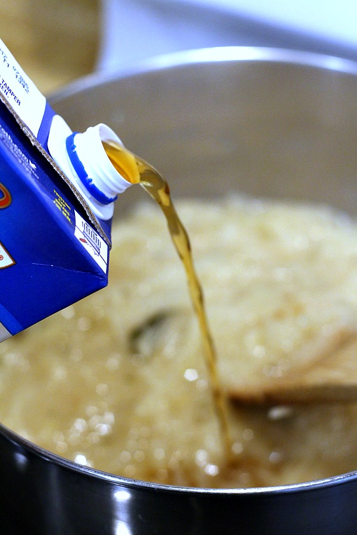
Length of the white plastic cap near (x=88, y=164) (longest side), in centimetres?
3.6cm
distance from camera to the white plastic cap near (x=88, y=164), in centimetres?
29.1cm
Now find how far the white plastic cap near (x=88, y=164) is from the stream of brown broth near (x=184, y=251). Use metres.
0.109m
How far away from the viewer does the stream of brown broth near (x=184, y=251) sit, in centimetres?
39.2cm
